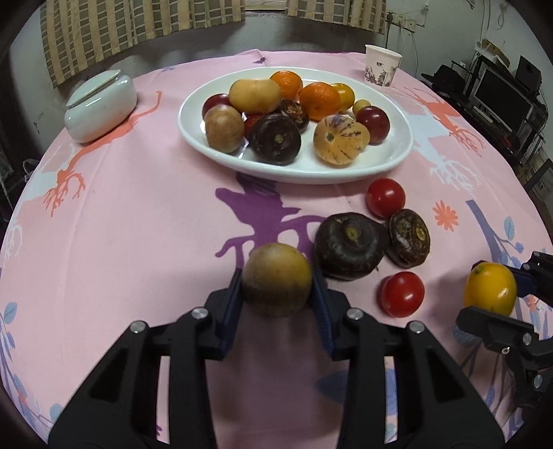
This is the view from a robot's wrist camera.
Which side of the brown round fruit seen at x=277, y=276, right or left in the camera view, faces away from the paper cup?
Left
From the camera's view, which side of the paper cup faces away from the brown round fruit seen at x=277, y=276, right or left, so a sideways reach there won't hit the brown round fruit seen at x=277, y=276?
Right
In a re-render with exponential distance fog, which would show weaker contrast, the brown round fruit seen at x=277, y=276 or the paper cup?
The paper cup
